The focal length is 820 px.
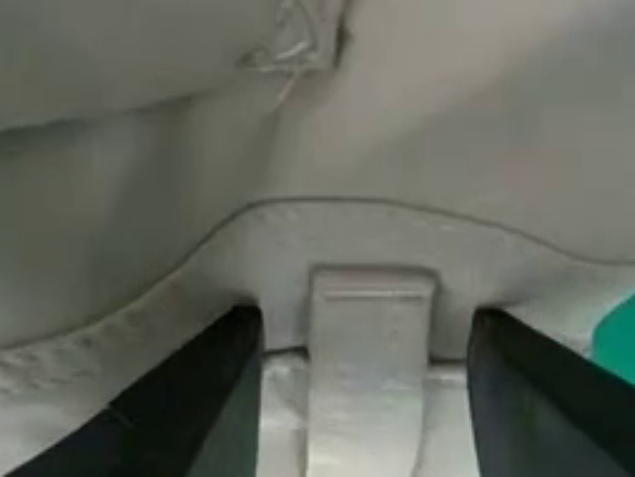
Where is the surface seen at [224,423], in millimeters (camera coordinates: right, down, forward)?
(-9, 18, 78)

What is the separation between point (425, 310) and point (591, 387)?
0.092 feet

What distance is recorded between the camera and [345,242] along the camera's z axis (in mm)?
103

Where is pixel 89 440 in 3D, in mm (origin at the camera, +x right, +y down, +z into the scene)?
(-19, 17, 69)

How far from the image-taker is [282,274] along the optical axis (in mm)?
104

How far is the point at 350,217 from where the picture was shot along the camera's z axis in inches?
3.97

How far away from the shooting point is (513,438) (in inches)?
3.53

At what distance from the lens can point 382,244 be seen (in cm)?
10.3

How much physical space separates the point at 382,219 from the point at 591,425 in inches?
1.44

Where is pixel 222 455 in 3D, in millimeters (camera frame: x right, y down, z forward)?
(-9, 21, 78)

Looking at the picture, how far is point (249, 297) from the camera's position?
10.6 cm

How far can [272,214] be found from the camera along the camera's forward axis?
0.328ft

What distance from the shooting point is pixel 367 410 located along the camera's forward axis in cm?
11.7

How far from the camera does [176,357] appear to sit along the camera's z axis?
8.7 cm
